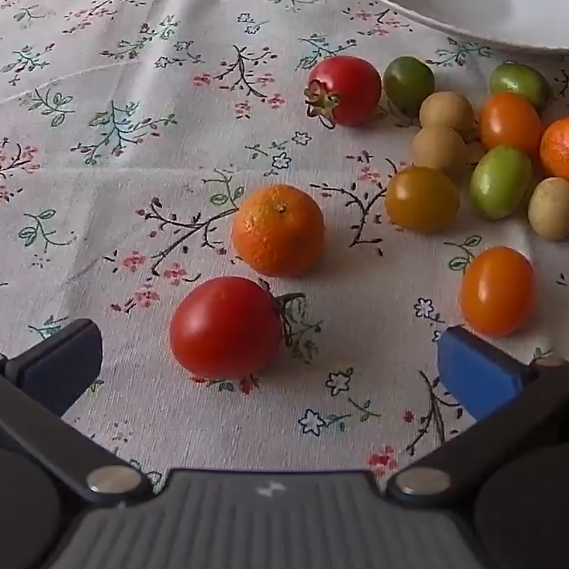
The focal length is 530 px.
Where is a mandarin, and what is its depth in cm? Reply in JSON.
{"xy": [278, 229], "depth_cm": 19.7}
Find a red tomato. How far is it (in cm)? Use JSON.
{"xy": [224, 324], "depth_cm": 16.7}
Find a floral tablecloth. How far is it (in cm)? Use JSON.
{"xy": [74, 119], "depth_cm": 27.7}
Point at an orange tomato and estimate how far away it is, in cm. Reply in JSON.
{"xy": [497, 291], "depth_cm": 17.9}
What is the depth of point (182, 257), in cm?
22.4
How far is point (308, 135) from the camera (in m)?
0.262
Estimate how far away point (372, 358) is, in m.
0.191
